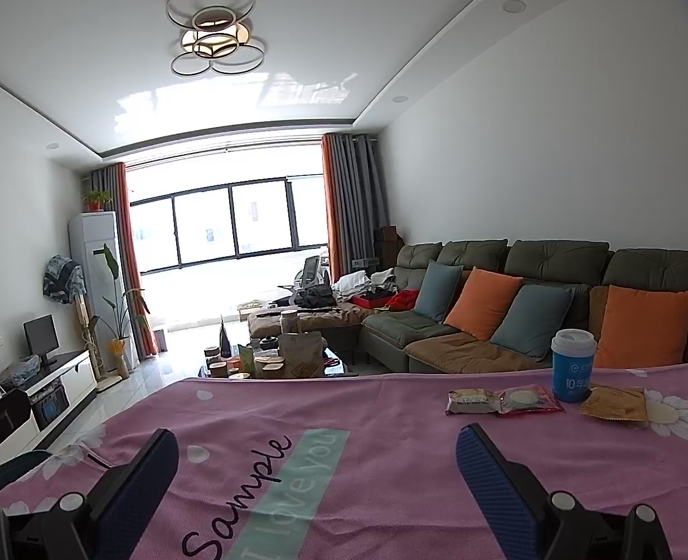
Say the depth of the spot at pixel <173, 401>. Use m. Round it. 0.4 metres
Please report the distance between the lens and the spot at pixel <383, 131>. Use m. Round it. 3.6 metres
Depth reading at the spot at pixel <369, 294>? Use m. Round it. 2.8 metres
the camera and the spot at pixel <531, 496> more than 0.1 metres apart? no
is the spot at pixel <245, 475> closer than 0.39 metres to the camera yes
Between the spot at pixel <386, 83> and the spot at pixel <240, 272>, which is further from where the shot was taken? the spot at pixel <240, 272>
